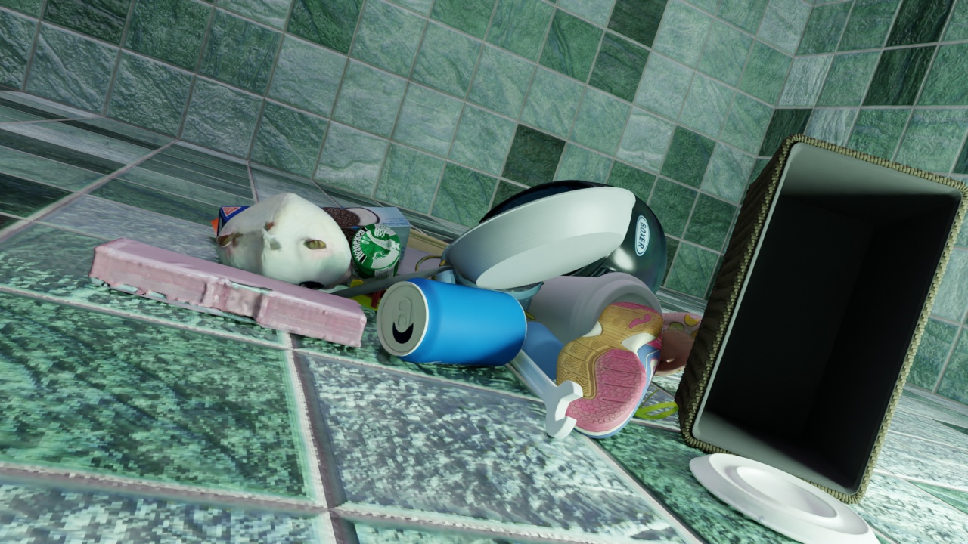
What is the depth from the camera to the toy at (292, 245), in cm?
74.6
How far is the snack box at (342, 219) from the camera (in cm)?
84.7
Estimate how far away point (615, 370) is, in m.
0.65
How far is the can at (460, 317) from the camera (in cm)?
68.5
